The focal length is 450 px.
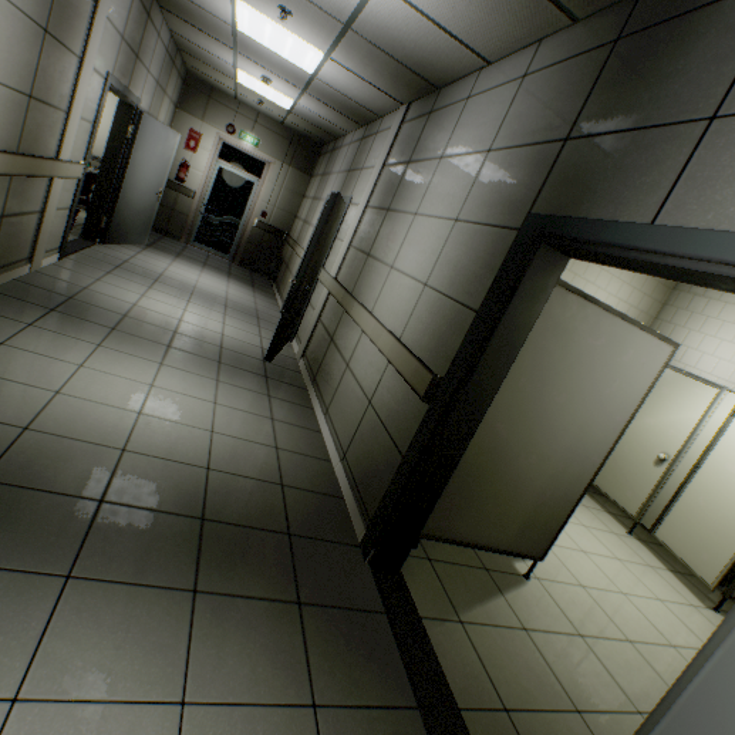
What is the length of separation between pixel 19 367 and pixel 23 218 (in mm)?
1964

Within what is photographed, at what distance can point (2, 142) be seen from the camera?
3.48 m

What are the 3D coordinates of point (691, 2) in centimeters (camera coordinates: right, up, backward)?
(134, 151, -186)

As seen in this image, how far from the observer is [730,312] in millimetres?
6135

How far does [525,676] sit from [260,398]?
3.01 metres

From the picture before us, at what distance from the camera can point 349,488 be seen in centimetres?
330

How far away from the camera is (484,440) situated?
2.77 m

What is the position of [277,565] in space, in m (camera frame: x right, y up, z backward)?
(-0.47, -1.05, -2.42)

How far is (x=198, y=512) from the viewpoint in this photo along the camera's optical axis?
254 centimetres

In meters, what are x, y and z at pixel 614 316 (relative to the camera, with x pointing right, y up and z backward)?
(1.49, 0.30, -2.68)

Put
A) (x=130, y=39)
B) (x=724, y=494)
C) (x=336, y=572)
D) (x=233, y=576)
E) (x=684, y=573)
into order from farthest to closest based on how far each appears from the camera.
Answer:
1. (x=130, y=39)
2. (x=684, y=573)
3. (x=724, y=494)
4. (x=336, y=572)
5. (x=233, y=576)

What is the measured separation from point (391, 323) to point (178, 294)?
4.06m

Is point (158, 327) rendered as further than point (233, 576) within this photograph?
Yes

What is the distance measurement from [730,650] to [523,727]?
1.54 meters

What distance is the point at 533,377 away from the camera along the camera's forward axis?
269 cm

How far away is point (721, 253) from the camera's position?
138cm

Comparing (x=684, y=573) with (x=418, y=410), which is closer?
(x=418, y=410)

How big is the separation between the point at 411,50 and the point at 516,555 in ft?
13.5

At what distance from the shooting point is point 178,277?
7.37 m

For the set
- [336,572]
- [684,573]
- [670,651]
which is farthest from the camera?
[684,573]

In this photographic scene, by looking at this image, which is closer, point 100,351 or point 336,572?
point 336,572

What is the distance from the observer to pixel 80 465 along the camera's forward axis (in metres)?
2.50

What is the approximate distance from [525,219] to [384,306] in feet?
5.46
